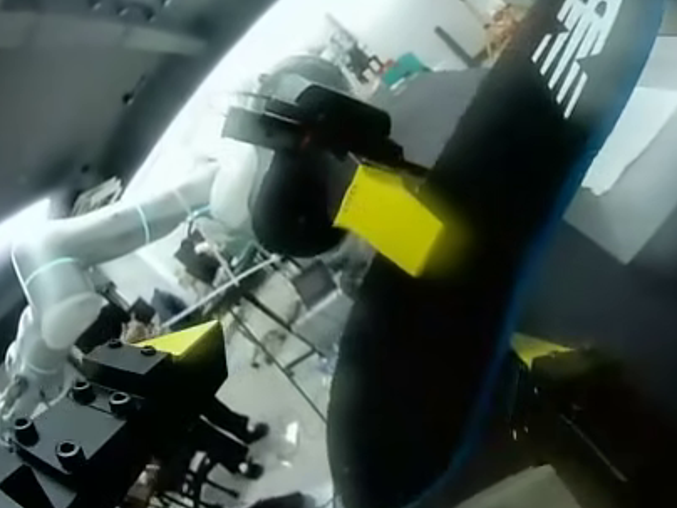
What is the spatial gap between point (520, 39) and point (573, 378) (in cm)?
10.6

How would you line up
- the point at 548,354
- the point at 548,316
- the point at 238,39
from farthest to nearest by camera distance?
the point at 238,39 → the point at 548,316 → the point at 548,354

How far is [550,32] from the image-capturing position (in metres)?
0.085

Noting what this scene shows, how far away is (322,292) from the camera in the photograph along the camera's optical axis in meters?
2.090

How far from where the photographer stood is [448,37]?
3.990m

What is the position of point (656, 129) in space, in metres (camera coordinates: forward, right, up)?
(0.218, 0.300, 0.103)

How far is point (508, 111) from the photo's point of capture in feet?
0.310

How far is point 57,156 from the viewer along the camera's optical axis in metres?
3.236

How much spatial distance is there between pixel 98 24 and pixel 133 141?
2545 millimetres

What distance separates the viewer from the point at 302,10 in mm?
3764

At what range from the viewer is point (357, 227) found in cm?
12.8

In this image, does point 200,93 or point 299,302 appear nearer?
point 299,302

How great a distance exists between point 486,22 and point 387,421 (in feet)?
17.218

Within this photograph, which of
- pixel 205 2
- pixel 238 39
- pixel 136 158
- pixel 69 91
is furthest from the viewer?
pixel 136 158

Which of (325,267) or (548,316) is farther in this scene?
(325,267)

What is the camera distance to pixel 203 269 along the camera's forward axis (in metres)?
4.279

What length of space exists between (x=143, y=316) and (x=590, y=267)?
490.4cm

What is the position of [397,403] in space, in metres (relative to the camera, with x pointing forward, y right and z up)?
(0.122, 0.021, -0.056)

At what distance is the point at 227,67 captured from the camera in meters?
4.009

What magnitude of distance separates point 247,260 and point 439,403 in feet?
7.557

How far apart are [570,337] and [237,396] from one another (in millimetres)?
3021

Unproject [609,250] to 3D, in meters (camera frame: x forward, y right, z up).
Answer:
(0.304, 0.292, -0.008)

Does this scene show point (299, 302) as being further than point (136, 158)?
No
